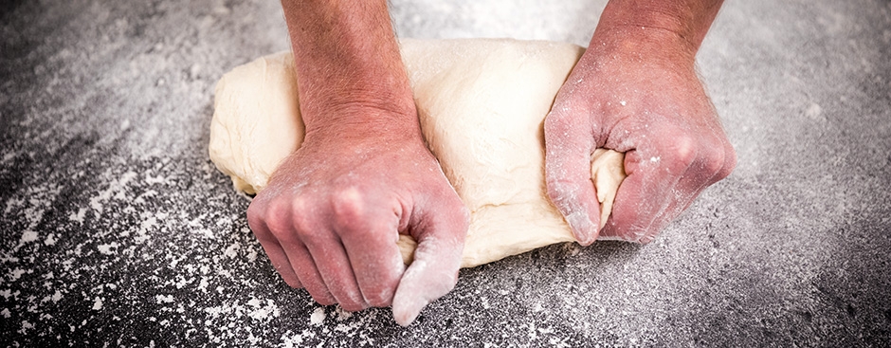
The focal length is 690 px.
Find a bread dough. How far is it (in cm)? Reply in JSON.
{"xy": [454, 127], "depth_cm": 35.1}
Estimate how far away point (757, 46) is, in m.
0.494
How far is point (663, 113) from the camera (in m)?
0.339
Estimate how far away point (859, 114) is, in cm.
44.5
